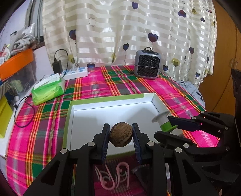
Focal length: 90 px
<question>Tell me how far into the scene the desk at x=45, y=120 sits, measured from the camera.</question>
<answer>~19.7 centimeters.</answer>
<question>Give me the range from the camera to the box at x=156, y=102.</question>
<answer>~25.8 centimeters.</answer>
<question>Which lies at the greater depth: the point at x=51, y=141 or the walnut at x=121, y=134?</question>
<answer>The point at x=51, y=141.</answer>
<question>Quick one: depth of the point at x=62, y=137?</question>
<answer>~17.3 centimeters.</answer>
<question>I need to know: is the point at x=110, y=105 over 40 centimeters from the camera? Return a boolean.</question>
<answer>False</answer>
